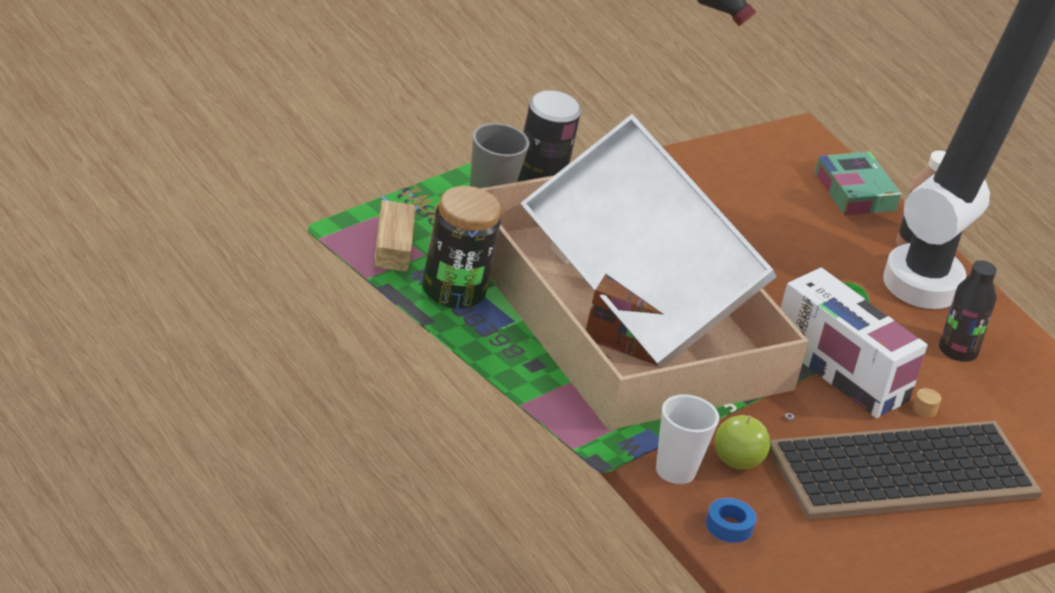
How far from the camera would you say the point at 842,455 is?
12.357 feet

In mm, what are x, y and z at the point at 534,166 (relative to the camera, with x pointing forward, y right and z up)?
(4078, 9, 163)

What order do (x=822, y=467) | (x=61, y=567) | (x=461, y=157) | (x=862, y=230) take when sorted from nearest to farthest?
1. (x=822, y=467)
2. (x=862, y=230)
3. (x=61, y=567)
4. (x=461, y=157)

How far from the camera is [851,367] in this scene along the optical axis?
3860 millimetres

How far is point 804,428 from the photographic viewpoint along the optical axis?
3.823 m

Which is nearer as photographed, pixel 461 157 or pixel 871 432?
pixel 871 432

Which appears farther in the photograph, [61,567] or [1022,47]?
[61,567]

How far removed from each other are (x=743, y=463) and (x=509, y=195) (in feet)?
1.637

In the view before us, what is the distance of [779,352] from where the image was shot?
3816mm

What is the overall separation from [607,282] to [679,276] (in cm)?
8.6

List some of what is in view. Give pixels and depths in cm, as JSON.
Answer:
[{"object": "tray", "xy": [649, 239], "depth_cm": 386.6}, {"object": "box", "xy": [857, 183], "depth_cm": 420.8}]

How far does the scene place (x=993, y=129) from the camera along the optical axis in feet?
12.809

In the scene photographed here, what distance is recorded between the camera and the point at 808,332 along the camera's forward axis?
3.894 meters

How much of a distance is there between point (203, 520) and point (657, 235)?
3.366 feet

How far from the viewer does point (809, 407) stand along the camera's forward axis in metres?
3.858

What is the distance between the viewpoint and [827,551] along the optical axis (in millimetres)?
3651

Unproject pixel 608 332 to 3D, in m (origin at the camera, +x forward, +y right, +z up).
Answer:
(3.859, 0.097, -0.043)

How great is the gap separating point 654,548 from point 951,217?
0.934 m
